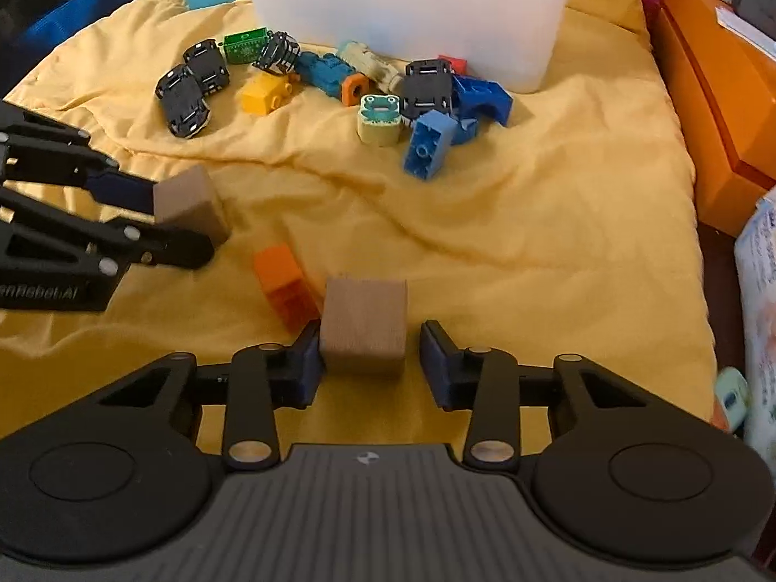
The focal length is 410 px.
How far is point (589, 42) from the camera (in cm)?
31.1
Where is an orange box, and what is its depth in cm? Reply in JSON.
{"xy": [282, 281], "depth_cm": 14.9}
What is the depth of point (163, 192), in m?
0.179
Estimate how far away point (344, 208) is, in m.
0.198
